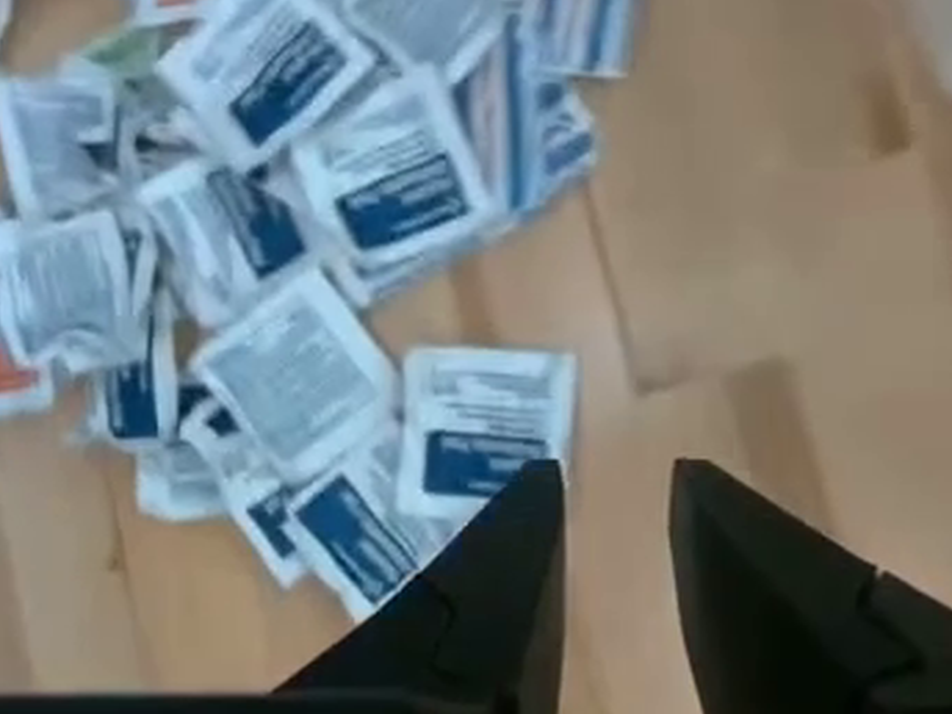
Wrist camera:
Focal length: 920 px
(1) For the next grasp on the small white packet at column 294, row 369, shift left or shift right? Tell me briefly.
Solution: The small white packet at column 294, row 369? left.
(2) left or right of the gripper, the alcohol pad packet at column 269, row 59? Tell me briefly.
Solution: Going by the photo, left.
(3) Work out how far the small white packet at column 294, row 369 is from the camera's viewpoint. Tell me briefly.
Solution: It's 26.9 cm away.
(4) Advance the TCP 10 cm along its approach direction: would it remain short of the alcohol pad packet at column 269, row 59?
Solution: yes
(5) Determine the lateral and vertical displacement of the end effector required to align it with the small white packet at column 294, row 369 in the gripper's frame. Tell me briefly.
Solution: It's 8.7 cm left and 4.1 cm down.
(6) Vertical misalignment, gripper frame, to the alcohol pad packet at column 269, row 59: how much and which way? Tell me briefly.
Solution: Shift 4.5 cm up to line up.
